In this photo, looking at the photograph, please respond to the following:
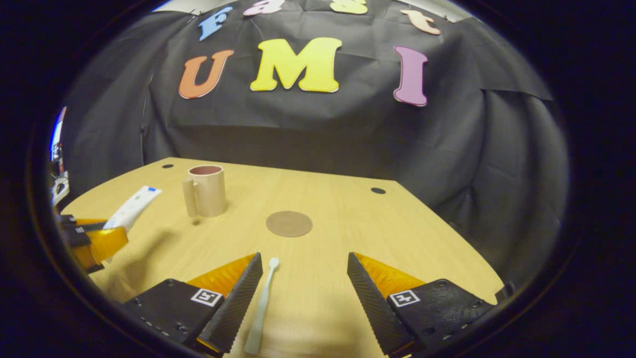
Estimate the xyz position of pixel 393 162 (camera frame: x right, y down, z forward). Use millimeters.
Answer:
(307, -77, 660)

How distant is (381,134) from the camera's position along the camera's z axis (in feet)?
2.021

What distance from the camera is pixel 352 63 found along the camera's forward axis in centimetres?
52.9

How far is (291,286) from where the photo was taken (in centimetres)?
18.6

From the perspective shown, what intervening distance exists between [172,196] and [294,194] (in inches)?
13.83

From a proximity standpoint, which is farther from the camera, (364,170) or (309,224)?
(364,170)

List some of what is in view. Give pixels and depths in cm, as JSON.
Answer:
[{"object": "coaster", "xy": [289, 223], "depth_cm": 33.5}, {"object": "desk", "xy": [339, 240], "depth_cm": 30.0}, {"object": "toothbrush", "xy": [261, 305], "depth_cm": 14.3}]

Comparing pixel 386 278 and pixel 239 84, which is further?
pixel 239 84

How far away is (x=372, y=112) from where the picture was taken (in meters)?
0.583

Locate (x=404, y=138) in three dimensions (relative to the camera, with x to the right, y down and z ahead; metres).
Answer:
(0.342, -0.181, 0.609)

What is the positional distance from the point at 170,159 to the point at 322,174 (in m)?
0.795

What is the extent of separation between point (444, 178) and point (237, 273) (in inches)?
32.57

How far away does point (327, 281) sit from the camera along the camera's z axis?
201 millimetres

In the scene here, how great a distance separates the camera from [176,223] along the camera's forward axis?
0.814 ft

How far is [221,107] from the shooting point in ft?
1.998

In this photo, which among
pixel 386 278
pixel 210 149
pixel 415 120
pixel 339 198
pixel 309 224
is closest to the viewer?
pixel 386 278

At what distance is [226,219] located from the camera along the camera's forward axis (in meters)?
0.311
